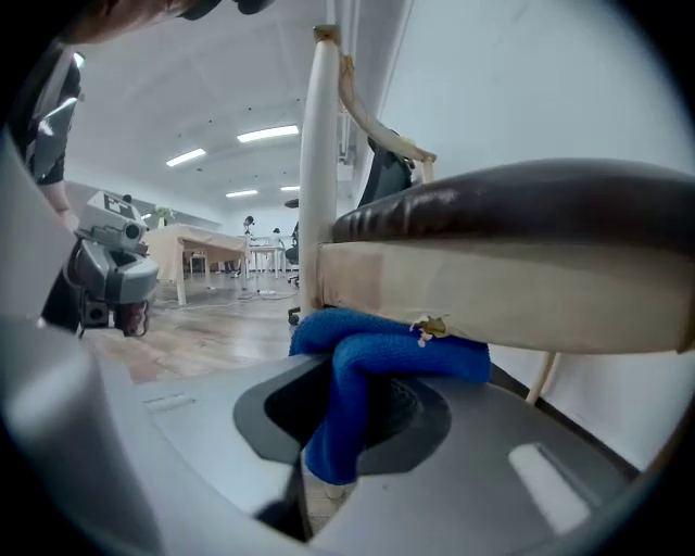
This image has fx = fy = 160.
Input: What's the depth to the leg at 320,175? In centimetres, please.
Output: The camera is 10.4 centimetres from the leg at 320,175.
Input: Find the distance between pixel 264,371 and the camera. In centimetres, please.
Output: 6.5 centimetres.
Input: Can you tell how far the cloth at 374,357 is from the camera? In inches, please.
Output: Around 2.9 inches.
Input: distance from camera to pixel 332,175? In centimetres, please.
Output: About 10.7 centimetres.
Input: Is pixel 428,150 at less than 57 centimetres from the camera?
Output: no
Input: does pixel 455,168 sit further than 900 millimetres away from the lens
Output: no
